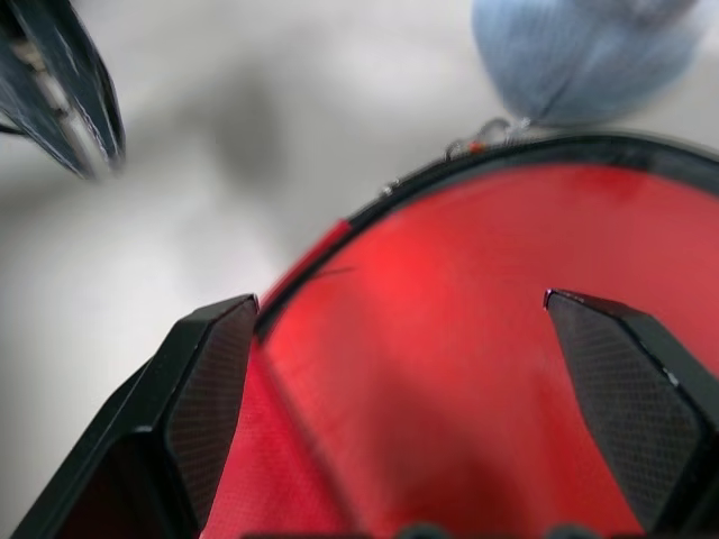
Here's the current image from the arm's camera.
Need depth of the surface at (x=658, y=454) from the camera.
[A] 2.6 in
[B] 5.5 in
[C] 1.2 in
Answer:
[A]
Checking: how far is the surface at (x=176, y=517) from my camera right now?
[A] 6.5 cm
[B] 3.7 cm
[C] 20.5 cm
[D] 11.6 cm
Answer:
[A]
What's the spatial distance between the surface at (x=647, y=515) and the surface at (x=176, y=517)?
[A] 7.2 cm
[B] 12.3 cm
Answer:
[A]
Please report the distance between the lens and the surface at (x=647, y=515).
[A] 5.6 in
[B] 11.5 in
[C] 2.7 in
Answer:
[C]
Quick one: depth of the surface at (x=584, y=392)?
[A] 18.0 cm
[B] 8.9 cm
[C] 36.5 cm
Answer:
[B]
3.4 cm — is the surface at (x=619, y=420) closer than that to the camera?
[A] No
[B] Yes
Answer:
[A]
